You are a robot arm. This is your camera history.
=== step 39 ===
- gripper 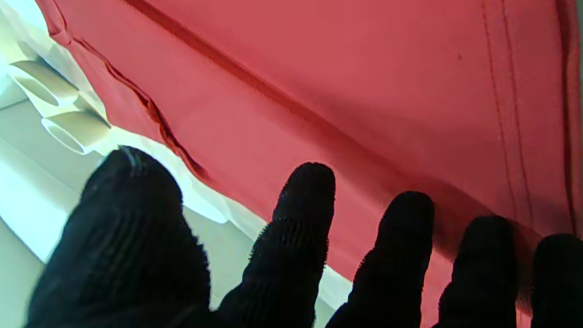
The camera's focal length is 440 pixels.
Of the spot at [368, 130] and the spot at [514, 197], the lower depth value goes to the spot at [514, 197].
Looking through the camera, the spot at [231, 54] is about 22 cm away.
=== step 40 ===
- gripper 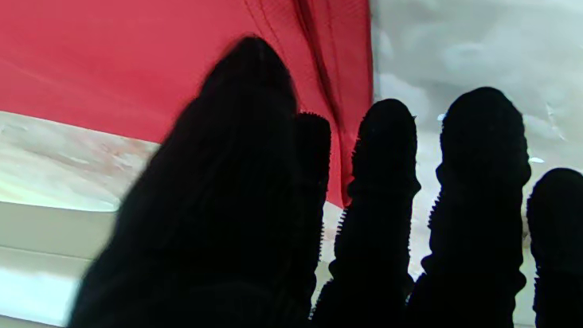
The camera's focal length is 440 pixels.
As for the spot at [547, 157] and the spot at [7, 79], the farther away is the spot at [7, 79].
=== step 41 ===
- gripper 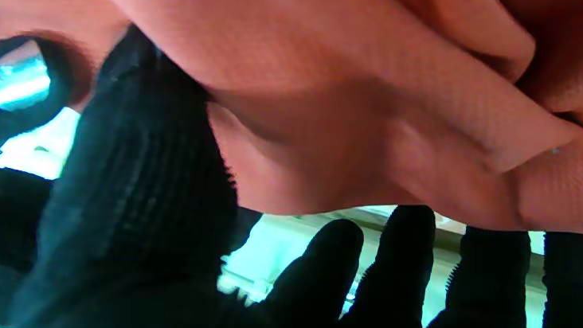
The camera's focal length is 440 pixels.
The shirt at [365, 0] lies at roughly 6 cm from the camera.
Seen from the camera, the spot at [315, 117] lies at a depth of 8 cm.
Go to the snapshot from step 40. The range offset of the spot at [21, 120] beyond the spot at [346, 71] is 19 cm.
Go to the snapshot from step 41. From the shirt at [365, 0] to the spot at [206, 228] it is 4 cm.
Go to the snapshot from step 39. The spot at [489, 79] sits 12 cm from the camera.
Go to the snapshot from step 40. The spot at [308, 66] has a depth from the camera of 18 cm.
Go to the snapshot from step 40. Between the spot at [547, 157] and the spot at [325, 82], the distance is 11 cm.
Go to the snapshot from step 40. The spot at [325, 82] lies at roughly 19 cm from the camera.
